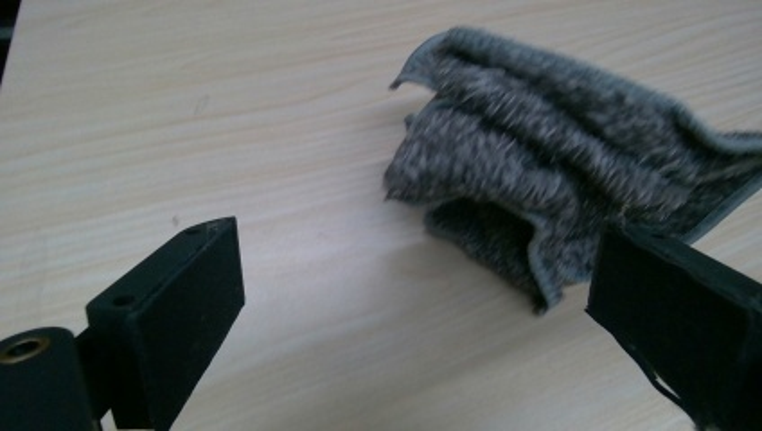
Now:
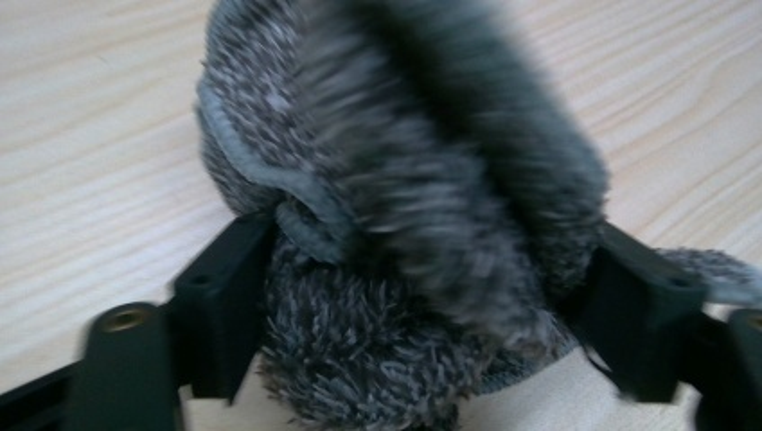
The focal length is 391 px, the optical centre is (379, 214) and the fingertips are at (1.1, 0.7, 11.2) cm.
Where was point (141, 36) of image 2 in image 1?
[354, 52]
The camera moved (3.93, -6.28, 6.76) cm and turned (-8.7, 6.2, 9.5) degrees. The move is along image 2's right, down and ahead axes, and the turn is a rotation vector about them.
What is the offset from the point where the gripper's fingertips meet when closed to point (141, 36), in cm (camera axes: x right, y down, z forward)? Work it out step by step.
In image 1: (354, 52)
Lens distortion: small
With the camera's turn undone = (354, 52) rotated by (8.7, -6.2, -9.5) degrees = (273, -15)
Parallax in x = 273 − 141 = 132 px
Pixels from centre = 273 − 379 = -106 px
Depth = (focal length × move right − pixels from centre × move ahead) ÷ parallax = (391 × 3.93 − (-106) × 6.76) ÷ 132 = (1536.63 − (-716.56)) ÷ 132 = 2253.19 ÷ 132 = 17.1 cm
Right of the camera ≈ -10.6 cm
Down from the camera ≈ -7.9 cm
From the fingertips = (right, down, depth) − fingertips = (-10.6, -7.9, 17.1) − (1.1, 0.7, 11.2) = (-11.7, -8.6, 5.9) cm
Would closing now pinch that exact spot? no
